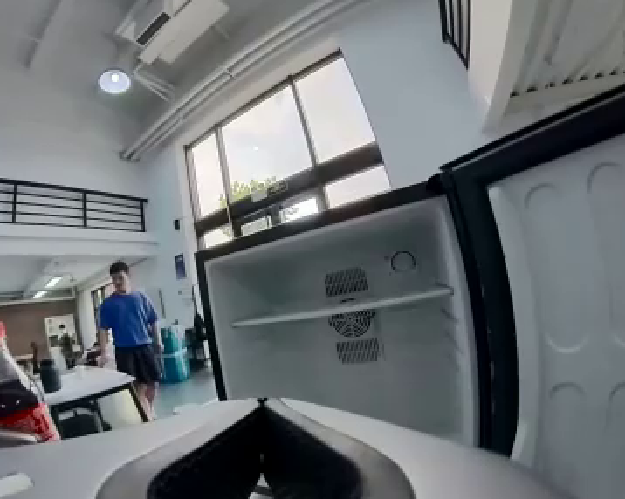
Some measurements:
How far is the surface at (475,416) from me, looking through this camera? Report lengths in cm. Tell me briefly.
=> About 27 centimetres.
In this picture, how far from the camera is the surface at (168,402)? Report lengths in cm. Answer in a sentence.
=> That's 267 centimetres.
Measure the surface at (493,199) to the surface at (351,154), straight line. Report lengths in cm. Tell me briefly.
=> ~354 centimetres
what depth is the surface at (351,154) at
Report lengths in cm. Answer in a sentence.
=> The depth is 354 centimetres.
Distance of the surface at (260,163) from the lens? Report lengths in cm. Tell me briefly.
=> Depth: 414 centimetres.
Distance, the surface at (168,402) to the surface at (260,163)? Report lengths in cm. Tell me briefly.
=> About 378 centimetres apart.
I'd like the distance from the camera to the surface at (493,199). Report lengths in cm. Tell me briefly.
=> Looks like 23 centimetres.
